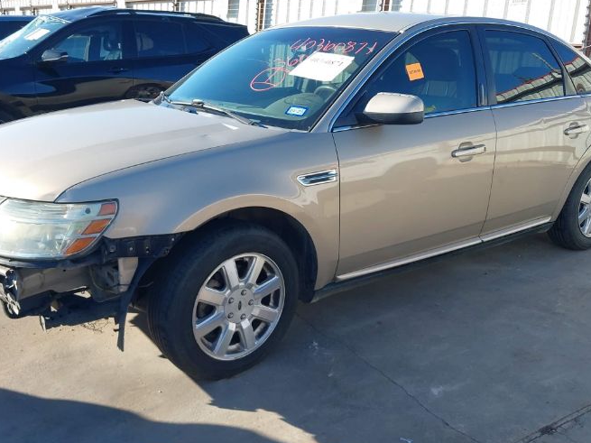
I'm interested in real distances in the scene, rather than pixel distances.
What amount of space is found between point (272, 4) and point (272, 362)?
10934 mm

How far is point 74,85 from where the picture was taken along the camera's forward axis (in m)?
6.90

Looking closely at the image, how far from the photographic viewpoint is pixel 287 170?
3.06 metres

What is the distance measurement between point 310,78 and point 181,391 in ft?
6.15

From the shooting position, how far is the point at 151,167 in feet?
9.05

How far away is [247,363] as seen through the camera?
10.4 feet

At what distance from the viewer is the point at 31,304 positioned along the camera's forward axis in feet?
8.77

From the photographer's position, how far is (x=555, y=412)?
2959 mm

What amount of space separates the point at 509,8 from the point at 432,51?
20.1 ft

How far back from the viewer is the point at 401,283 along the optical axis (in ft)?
14.4

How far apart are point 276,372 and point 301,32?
2178mm

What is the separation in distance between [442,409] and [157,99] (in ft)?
8.54

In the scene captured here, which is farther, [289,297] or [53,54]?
[53,54]

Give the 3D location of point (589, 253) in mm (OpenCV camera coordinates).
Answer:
(2421, 267, 5083)

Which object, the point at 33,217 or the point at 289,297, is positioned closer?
the point at 33,217

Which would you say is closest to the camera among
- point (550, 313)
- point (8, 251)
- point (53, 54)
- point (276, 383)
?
point (8, 251)

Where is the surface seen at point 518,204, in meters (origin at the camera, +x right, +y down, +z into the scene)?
(1.55, -0.12, 4.29)

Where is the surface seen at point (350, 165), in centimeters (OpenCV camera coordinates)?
(29, -30, 327)

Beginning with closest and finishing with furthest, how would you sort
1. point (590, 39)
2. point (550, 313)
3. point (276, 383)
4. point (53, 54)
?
point (276, 383)
point (550, 313)
point (53, 54)
point (590, 39)

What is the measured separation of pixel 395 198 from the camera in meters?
3.50

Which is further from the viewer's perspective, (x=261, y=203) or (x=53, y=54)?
(x=53, y=54)

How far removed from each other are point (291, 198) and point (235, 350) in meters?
0.83

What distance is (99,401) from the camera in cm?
293
